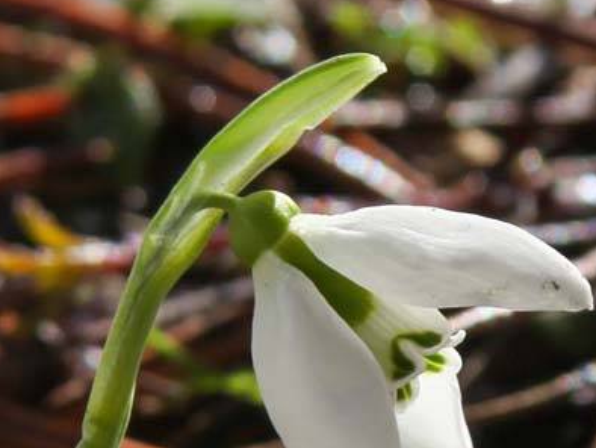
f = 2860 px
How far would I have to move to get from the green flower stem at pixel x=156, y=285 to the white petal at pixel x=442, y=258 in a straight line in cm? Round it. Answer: 2 cm
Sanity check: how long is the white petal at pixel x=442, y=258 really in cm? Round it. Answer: 2 cm
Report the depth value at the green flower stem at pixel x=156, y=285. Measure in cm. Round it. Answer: 21 cm
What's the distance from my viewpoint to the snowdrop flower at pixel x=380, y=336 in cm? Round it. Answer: 21 cm
